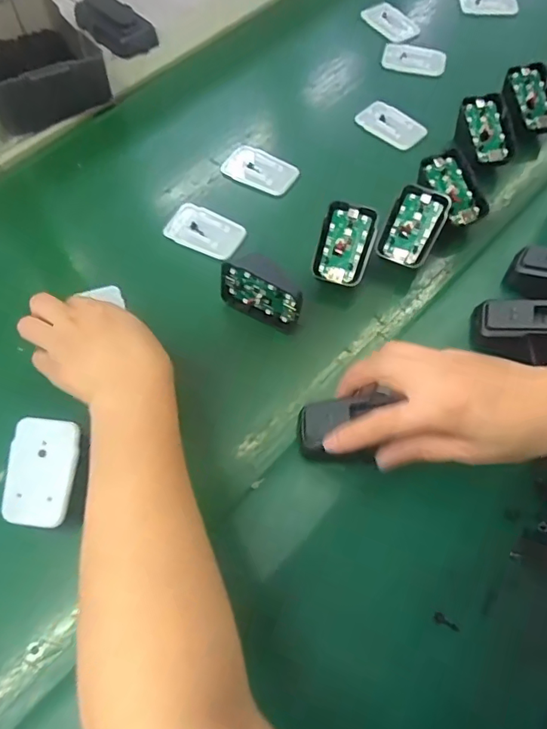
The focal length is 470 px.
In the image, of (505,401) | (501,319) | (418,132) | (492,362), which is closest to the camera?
(505,401)

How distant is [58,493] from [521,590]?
307mm

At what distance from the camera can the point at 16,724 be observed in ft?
0.885

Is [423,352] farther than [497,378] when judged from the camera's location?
Yes

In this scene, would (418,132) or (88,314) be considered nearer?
(88,314)

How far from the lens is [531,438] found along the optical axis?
26.2cm

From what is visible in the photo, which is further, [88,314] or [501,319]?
[501,319]

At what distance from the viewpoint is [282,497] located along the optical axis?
33.2cm

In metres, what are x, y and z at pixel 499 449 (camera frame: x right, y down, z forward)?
(0.131, 0.050, 0.268)

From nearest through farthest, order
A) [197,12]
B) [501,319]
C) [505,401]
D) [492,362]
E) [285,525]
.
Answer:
1. [505,401]
2. [492,362]
3. [285,525]
4. [501,319]
5. [197,12]

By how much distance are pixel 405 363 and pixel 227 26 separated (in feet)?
1.580

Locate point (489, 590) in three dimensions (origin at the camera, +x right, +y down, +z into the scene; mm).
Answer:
(141, 147, 294)

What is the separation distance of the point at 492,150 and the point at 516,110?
66mm

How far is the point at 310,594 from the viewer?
11.56 inches

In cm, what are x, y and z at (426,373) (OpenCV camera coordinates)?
(9.3, 0.6, 28.4)

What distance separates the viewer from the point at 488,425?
263 mm

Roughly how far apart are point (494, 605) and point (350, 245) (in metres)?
0.288

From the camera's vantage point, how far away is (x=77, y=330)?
1.063 feet

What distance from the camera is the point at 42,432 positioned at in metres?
0.318

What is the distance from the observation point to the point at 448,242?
456 millimetres

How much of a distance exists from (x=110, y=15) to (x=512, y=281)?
51.8cm

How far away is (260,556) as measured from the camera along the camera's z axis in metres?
0.306

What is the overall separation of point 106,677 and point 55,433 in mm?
177
